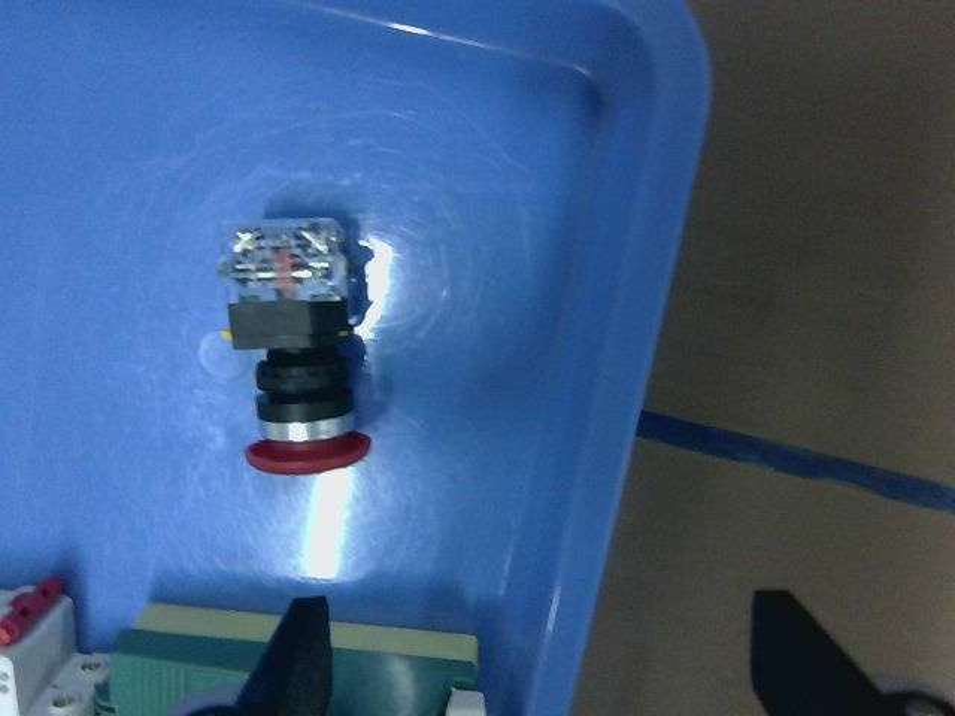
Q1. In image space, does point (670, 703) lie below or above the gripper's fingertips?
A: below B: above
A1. A

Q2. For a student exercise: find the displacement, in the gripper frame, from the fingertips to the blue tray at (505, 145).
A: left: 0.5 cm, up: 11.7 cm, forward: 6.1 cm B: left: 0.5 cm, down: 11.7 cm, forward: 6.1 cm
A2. A

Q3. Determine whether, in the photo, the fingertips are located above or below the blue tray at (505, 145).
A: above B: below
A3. B

